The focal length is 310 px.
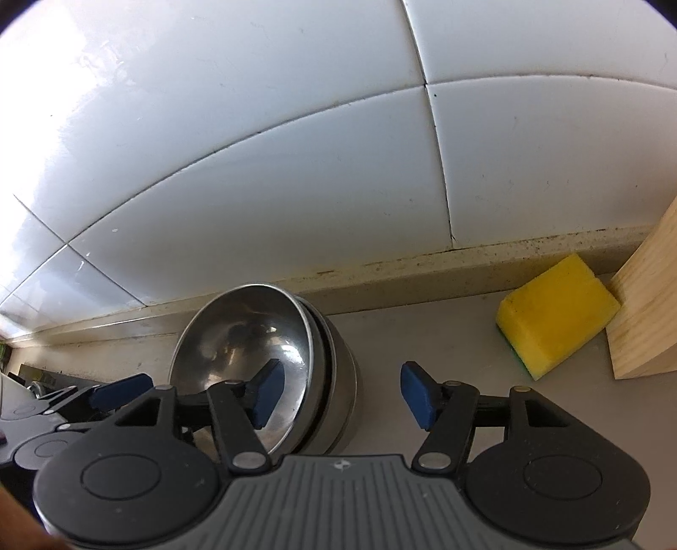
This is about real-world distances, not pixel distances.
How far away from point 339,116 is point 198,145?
0.255 ft

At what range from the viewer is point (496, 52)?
9.4cm

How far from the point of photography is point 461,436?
0.07 meters

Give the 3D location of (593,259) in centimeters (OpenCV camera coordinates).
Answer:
(18.7, -2.7, 18.2)

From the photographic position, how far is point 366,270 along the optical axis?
0.754ft

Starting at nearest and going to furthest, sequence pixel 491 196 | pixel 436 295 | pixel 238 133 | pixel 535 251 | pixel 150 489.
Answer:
pixel 150 489 < pixel 238 133 < pixel 491 196 < pixel 535 251 < pixel 436 295

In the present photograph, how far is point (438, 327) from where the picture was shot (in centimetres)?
22.8

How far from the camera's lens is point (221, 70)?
10.8 centimetres

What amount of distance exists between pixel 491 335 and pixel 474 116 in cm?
14.9

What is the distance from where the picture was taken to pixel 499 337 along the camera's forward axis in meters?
0.21

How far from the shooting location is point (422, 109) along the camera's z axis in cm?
12.6

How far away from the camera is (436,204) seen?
17.9 cm

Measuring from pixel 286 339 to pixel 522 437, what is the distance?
14.1 centimetres

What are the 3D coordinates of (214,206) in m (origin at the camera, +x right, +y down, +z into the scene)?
(-0.083, -0.057, 0.184)

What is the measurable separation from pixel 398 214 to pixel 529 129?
9.5cm

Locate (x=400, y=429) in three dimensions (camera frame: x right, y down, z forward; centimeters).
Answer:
(3.8, 9.1, 20.0)

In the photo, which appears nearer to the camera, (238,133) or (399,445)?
(238,133)

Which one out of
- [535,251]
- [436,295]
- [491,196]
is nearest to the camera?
[491,196]

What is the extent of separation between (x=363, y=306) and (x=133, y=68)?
22.7 cm

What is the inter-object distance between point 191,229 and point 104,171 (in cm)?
7.9

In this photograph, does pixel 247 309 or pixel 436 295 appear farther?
pixel 436 295

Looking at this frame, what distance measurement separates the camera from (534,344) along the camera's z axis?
163 millimetres

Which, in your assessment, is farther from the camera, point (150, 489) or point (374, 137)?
point (374, 137)
